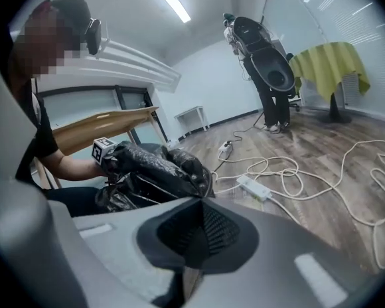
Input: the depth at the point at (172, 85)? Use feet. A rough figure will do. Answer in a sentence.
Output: It's about 10 ft away.
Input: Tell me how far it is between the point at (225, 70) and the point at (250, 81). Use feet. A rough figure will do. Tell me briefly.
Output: ~3 ft
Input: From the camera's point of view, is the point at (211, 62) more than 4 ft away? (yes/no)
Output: yes
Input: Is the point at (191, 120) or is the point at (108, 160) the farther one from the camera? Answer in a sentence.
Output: It's the point at (191, 120).
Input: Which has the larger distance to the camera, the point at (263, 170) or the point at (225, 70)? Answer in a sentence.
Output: The point at (225, 70) is more distant.
